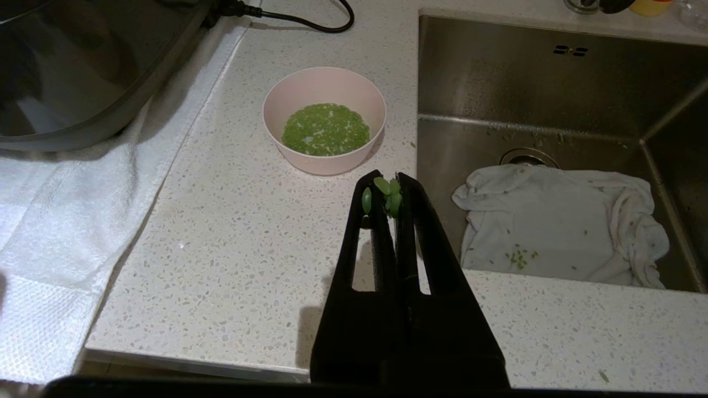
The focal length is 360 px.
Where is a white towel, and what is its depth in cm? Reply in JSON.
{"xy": [561, 219], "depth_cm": 59.1}
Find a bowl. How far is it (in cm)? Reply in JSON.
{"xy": [321, 84], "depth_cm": 38.9}
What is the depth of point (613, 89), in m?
0.596
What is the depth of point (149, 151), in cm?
36.3
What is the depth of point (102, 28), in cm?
27.1
